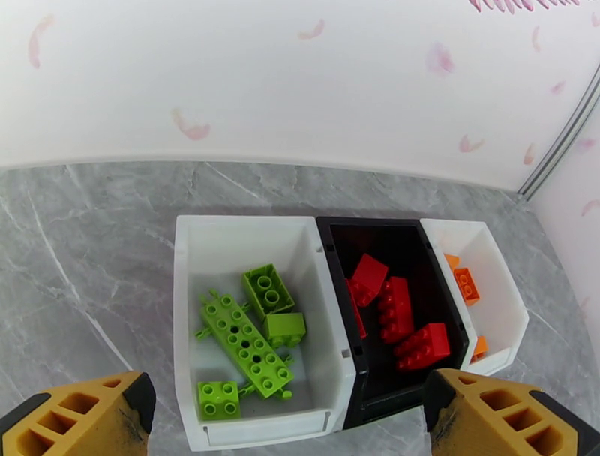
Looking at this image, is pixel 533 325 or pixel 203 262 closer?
pixel 203 262

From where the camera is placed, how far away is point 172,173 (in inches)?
14.98

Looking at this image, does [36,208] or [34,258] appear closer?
[34,258]

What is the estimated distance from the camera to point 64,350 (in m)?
0.221

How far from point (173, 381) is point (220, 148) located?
1.030 feet

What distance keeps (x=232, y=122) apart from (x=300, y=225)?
20.9 centimetres

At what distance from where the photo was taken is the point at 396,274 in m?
0.335

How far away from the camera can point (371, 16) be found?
0.303 metres

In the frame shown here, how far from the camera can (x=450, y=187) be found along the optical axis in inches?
20.47

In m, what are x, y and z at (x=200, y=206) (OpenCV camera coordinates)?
(-0.106, -0.037, 0.359)

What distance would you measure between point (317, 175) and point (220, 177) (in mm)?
136

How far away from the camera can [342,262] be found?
0.328 metres

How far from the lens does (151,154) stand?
1.328 feet

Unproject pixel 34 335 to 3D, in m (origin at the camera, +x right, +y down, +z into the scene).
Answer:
(-0.254, 0.097, 0.215)

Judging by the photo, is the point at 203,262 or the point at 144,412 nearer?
the point at 144,412

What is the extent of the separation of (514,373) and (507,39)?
0.505 m

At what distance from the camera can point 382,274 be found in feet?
1.037
